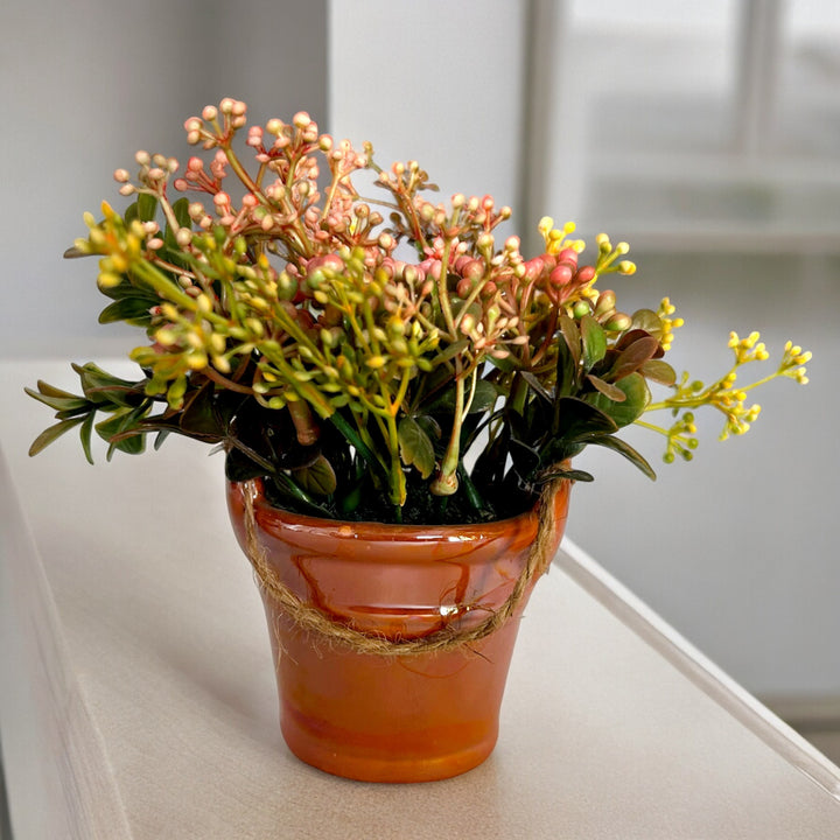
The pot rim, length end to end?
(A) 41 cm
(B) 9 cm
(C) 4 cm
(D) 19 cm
(B)

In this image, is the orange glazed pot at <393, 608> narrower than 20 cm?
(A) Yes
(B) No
(A)

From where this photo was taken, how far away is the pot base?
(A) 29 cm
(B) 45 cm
(B)

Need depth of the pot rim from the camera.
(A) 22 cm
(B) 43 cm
(B)

